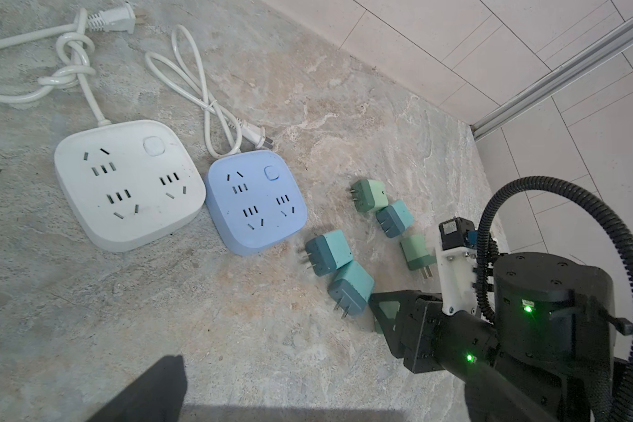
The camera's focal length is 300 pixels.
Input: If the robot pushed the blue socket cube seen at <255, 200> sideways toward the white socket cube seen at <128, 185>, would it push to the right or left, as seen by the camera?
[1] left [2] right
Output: [1]
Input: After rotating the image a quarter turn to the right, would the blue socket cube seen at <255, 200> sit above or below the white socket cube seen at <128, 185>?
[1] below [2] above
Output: [1]
